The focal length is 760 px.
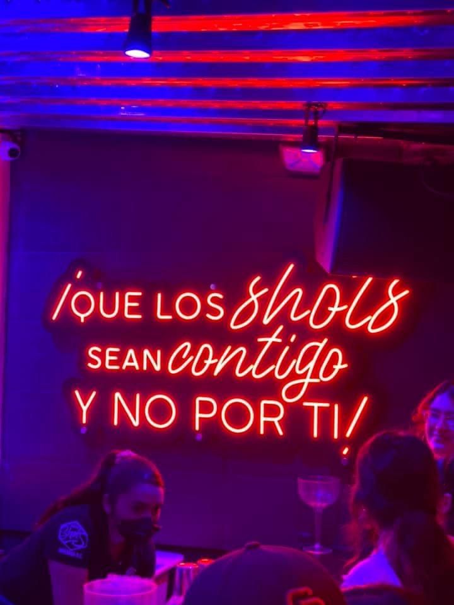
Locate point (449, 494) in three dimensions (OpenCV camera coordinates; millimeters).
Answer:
(1045, 902, 3596)

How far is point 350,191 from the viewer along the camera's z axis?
162 inches

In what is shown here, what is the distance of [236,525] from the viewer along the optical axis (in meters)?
5.17

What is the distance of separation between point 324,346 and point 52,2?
280 cm

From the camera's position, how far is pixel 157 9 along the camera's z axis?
310 centimetres

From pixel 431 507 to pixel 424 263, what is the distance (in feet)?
7.59

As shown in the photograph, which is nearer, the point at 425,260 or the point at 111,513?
the point at 111,513

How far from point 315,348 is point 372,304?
18.8 inches

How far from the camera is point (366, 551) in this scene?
12.1 ft

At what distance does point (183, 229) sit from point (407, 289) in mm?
1592

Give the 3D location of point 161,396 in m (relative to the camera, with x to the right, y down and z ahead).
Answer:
(-0.45, 0.65, 5.26)

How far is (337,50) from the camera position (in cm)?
334

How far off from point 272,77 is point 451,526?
228 cm

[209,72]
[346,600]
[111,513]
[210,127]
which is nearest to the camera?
[346,600]

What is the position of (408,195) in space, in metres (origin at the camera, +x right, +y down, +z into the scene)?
(0.98, -0.58, 4.12)

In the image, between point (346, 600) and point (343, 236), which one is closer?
point (346, 600)

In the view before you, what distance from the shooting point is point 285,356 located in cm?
514

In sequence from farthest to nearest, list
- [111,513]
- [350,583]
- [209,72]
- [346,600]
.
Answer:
[209,72] > [111,513] > [350,583] > [346,600]

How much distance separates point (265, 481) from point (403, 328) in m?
1.39

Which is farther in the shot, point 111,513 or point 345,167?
point 345,167

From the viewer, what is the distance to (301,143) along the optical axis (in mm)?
4402

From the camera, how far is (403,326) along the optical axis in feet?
16.5

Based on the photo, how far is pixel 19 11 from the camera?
3.25 m
